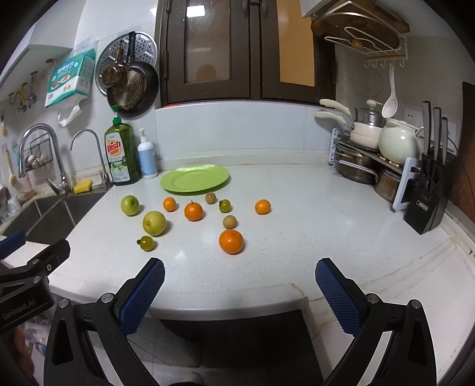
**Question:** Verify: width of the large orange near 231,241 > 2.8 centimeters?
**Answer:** Yes.

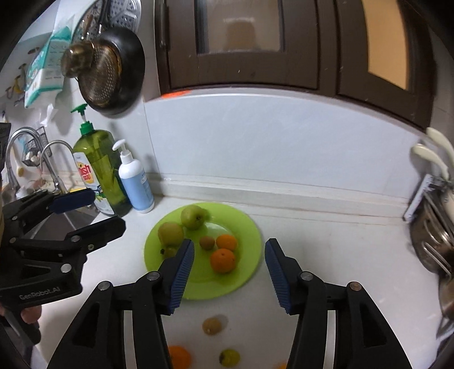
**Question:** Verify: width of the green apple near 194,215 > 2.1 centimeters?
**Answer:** Yes.

